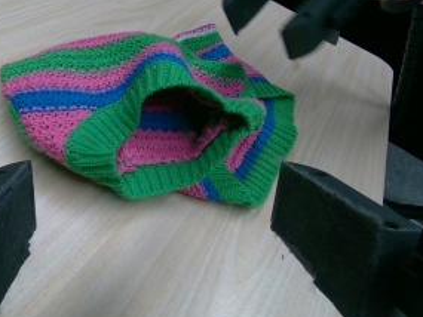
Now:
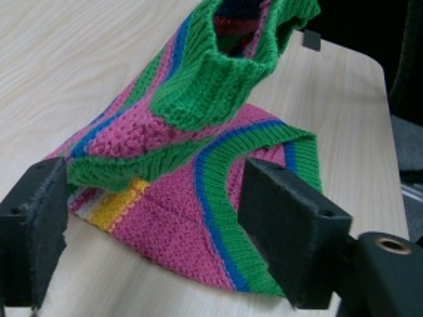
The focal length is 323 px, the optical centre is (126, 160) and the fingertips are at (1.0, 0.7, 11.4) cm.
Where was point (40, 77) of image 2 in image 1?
[72, 10]
